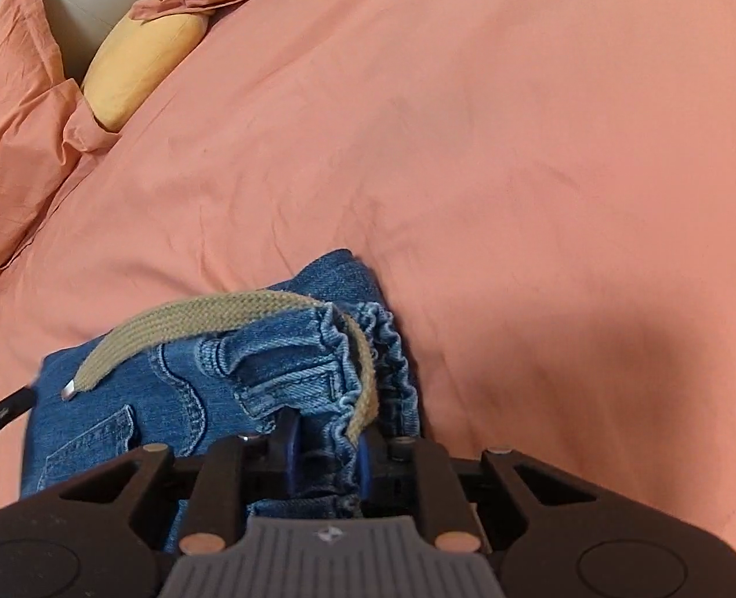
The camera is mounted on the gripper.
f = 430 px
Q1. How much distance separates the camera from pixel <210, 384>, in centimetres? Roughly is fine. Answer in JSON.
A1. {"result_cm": 15}

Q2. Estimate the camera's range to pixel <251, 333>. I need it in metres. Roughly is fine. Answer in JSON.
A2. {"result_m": 0.14}

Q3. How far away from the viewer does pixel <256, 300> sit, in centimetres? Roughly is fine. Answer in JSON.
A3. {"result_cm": 14}

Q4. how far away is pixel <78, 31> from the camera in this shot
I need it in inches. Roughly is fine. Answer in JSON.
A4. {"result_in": 20}

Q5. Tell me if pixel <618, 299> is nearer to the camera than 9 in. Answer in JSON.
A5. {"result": true}

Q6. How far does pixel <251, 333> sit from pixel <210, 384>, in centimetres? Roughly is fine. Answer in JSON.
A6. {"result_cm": 3}

